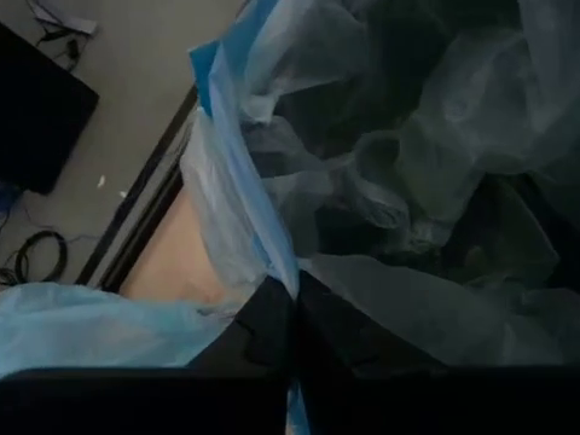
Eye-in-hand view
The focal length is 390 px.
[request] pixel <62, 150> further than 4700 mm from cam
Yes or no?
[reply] No.
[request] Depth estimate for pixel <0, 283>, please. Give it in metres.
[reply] 1.865 m.
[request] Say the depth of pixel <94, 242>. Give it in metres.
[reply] 1.742 m.
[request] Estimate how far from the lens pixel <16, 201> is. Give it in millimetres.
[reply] 2024 mm.
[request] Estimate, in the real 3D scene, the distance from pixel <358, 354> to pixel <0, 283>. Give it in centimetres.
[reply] 236.1 cm.
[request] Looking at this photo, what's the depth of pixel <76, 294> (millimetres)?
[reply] 362 mm.
